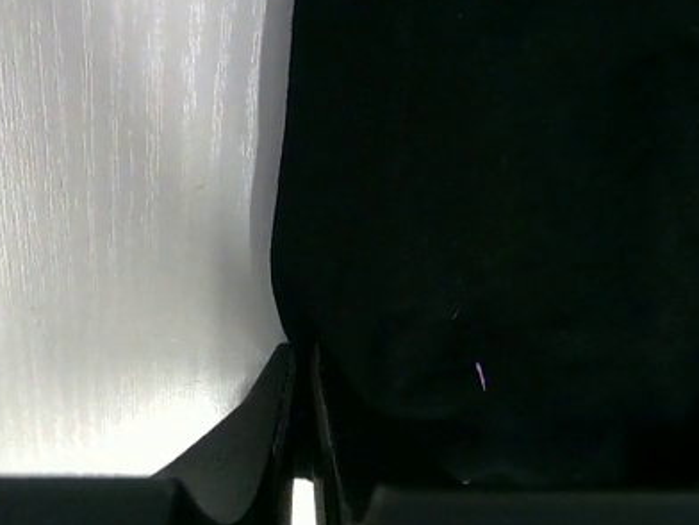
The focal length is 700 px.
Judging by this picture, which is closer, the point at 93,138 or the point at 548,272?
the point at 93,138

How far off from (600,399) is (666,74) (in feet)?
0.228

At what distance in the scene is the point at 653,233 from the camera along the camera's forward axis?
0.455 feet

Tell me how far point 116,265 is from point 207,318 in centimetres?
2.1

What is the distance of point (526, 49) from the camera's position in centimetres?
12.0

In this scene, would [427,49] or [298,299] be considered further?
[298,299]

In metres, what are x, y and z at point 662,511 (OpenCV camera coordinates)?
(0.015, 0.012, 0.035)

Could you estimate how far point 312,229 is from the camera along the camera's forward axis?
0.435 ft

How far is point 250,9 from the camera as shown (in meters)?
0.113

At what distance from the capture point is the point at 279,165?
127mm

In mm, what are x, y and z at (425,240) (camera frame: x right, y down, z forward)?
(14, -4, 136)

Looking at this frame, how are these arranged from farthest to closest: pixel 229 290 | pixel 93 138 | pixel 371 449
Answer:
1. pixel 229 290
2. pixel 93 138
3. pixel 371 449

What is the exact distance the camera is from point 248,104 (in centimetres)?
12.0

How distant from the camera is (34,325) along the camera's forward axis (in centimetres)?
13.0

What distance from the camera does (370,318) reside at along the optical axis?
144 millimetres

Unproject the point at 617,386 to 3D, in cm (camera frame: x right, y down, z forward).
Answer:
(5.8, 2.7, 15.4)

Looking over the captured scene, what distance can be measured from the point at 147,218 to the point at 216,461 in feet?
0.180

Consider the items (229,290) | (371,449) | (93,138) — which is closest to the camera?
(371,449)

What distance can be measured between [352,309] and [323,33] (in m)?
0.054

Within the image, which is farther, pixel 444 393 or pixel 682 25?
pixel 444 393

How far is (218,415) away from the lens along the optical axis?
0.151 metres
